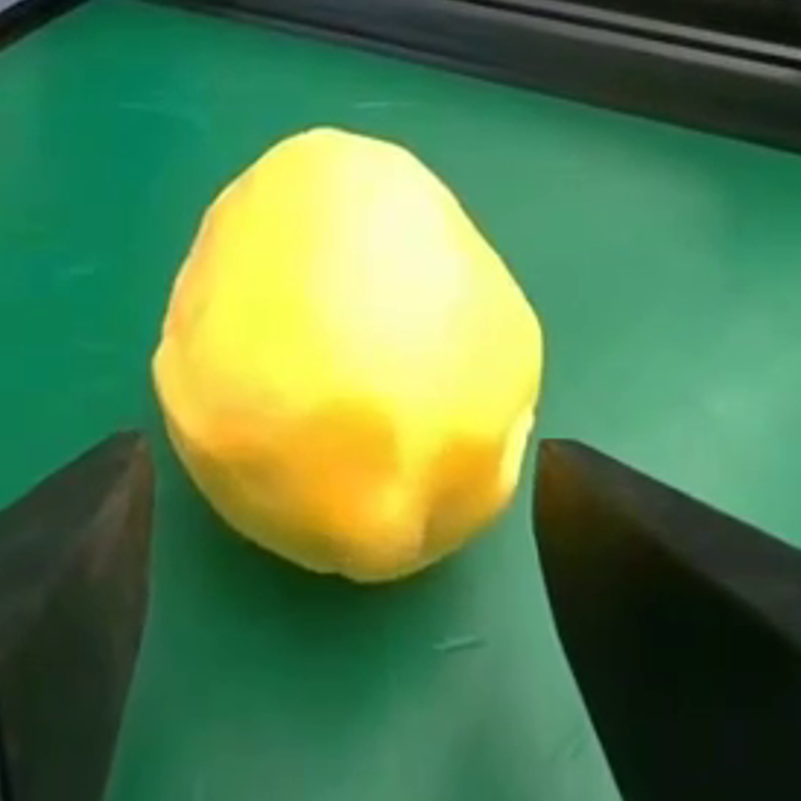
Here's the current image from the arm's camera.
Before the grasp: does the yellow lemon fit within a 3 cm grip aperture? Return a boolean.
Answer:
false
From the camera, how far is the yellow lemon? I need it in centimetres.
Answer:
11 cm
